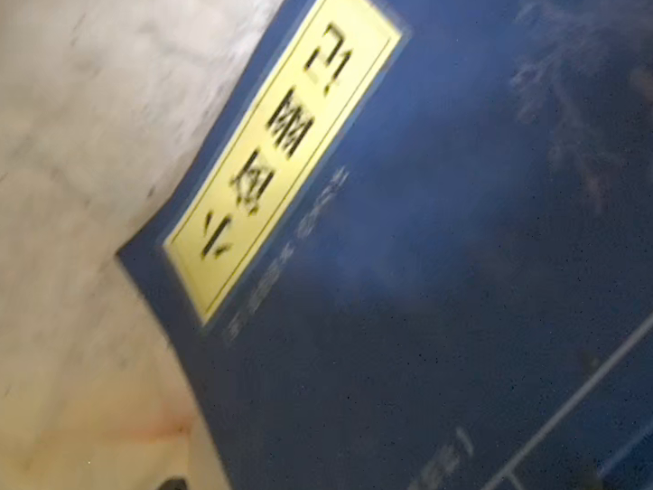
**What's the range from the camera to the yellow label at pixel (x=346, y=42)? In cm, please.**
The camera is 14.3 cm from the yellow label at pixel (x=346, y=42).

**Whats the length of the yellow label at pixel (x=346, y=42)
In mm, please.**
86 mm, roughly.

